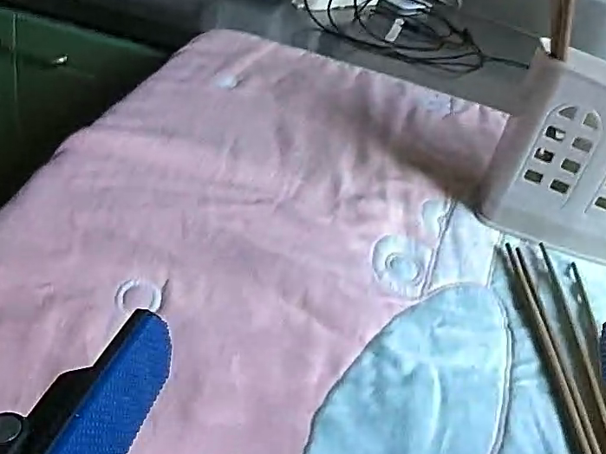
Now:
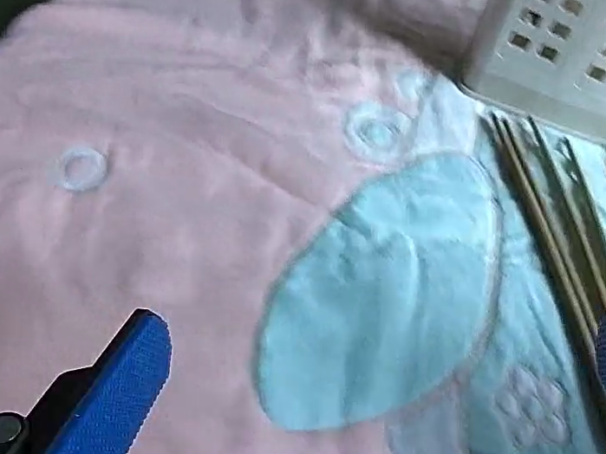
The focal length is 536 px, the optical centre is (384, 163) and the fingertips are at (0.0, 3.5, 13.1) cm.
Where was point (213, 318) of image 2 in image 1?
[266, 441]
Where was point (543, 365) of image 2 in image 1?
out of view
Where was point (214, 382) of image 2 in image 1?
out of view
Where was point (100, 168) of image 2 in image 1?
[155, 298]
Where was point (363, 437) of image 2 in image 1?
out of view
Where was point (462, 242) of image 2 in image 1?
[478, 369]
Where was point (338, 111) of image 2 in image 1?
[367, 246]
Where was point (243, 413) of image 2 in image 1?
out of view
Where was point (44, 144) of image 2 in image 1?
[103, 272]
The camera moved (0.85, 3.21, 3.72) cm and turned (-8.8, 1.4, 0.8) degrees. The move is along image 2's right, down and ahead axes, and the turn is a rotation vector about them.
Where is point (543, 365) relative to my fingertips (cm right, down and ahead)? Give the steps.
Same point in image 1: out of view, so can't triangulate
Estimated depth ≈ 22.7 cm
Right of the camera ≈ 7.3 cm
Down from the camera ≈ 9.3 cm
Offset = (right, down, depth) - fingertips = (7.3, 9.3, 22.7) - (0.0, 3.5, 13.1) = (7.3, 5.8, 9.6) cm
Between the fingers? no
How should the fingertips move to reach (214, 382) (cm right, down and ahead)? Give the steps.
Same point in image 1: out of view, so can't triangulate
Estimated depth ≈ 17.6 cm
Right of the camera ≈ -6.2 cm
Down from the camera ≈ 8.0 cm
Offset = (right, down, depth) - fingertips = (-6.2, 8.0, 17.6) - (0.0, 3.5, 13.1) = (-6.2, 4.5, 4.5) cm
Between the fingers? no
